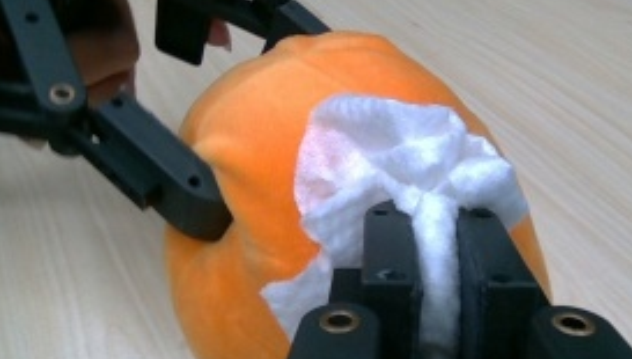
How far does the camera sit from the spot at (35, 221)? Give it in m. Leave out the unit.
0.289

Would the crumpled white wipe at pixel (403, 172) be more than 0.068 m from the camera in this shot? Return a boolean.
True

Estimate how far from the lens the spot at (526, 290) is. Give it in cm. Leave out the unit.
6.9

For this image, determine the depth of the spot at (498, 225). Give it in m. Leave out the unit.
0.088

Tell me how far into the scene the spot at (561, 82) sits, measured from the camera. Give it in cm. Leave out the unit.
33.2

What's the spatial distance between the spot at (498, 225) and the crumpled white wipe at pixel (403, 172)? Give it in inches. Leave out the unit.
0.9

